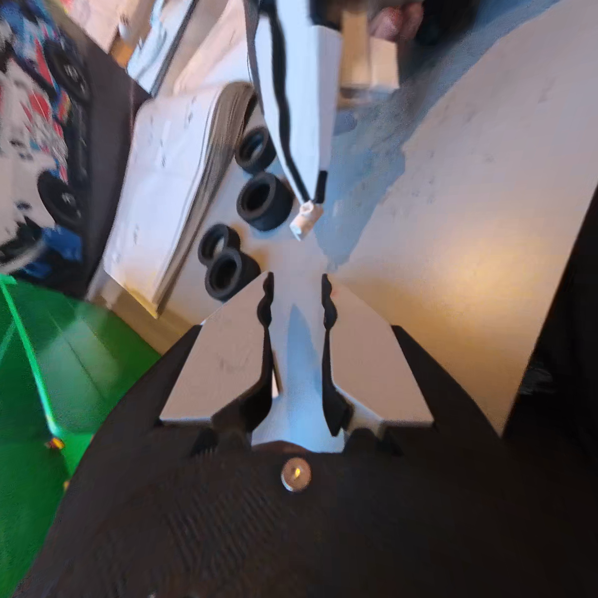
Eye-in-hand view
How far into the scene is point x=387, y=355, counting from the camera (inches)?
3.2
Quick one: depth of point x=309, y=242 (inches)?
7.4
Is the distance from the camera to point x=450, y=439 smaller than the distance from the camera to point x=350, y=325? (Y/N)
Y
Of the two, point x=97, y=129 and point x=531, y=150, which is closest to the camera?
point x=531, y=150
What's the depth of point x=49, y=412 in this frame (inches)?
4.3
